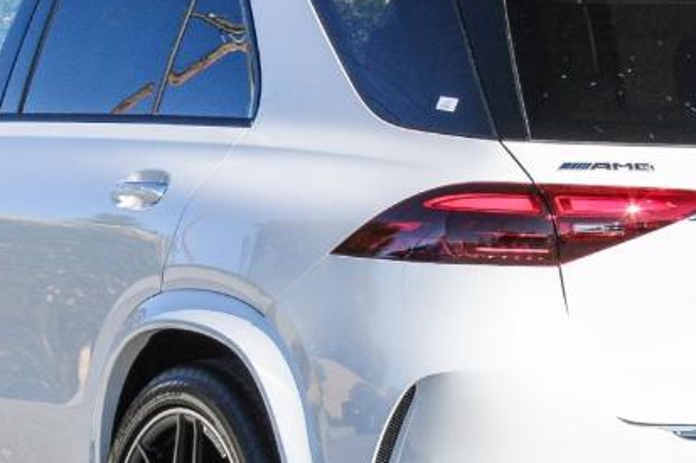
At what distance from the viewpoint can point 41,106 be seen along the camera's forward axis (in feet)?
20.9

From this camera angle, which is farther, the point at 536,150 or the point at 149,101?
the point at 149,101

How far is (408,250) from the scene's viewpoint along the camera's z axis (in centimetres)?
504

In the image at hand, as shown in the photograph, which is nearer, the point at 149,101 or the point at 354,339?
the point at 354,339

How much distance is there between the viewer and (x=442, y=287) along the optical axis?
4.98 metres

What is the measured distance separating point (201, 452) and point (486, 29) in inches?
43.5

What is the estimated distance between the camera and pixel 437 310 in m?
4.98

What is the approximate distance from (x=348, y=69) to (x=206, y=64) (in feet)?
1.77

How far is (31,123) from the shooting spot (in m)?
6.36

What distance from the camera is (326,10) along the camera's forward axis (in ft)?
18.3

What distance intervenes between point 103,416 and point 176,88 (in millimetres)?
750

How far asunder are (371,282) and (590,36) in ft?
2.19

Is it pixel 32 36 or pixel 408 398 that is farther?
pixel 32 36

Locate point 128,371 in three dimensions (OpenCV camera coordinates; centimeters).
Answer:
(-48, 31, 586)

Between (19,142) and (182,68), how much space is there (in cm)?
58

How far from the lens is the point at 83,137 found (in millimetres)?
6133

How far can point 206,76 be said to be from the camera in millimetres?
5869

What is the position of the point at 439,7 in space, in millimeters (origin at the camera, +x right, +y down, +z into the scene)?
(182, -448, 5332)

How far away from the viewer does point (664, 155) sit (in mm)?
5084

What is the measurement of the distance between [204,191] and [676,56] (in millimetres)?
1045

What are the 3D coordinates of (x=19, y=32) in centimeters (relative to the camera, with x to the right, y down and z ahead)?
(-81, -49, 660)
